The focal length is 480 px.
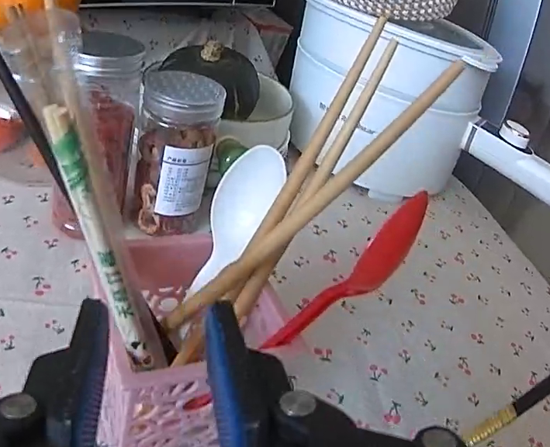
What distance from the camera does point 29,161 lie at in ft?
1.253

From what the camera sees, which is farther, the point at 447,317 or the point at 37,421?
the point at 447,317

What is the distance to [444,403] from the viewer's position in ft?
1.006

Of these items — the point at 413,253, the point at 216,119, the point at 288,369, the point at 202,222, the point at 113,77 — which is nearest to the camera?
the point at 113,77

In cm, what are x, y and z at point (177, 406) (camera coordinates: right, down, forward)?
(-3.7, 7.6, 18.4)

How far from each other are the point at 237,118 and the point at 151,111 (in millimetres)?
128

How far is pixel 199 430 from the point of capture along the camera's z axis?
0.697ft

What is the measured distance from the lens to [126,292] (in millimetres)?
145

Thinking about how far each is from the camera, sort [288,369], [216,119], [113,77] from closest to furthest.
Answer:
[113,77] → [288,369] → [216,119]

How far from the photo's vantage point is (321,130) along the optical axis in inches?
7.77

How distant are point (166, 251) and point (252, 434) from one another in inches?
5.91

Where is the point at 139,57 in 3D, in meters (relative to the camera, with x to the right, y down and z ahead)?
(-0.082, -0.105, 0.278)

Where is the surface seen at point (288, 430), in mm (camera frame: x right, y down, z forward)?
(4, 36, 78)

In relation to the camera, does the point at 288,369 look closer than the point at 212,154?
Yes

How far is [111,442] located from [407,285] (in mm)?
277

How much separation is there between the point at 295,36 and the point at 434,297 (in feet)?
1.844

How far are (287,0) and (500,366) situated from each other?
0.674 meters

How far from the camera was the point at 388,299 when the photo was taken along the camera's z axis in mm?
382

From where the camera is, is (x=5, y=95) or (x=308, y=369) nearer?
(x=308, y=369)

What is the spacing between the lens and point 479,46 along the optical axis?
0.470 meters

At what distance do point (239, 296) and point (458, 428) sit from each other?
201 mm

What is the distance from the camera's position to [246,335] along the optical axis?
221 millimetres

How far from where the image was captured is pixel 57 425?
0.228 feet
